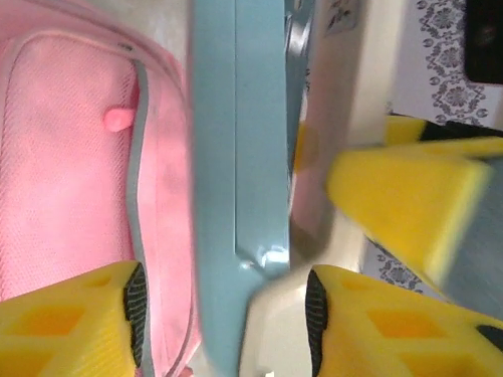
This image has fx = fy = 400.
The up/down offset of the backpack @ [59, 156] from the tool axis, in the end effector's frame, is 3 cm down.
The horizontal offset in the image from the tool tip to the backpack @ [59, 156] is 10 cm to the left.
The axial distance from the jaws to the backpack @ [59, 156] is 12 cm.
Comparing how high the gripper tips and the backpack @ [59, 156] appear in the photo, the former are lower.
